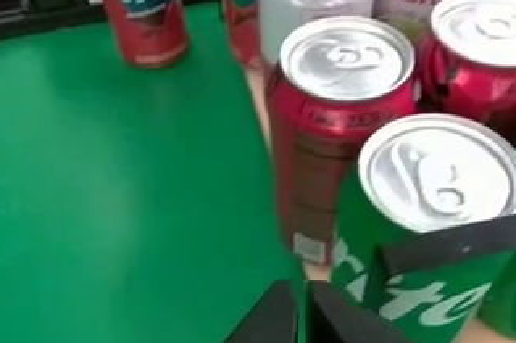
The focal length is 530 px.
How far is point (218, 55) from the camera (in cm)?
48.2
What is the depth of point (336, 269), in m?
0.211
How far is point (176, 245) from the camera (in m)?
0.363
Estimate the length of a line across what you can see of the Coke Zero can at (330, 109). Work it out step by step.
Physical size ≈ 9.6 cm
Edge pixels: (277, 203), (380, 22)
Size in pixels = √((380 − 277)² + (203 − 22)²) = 208 px
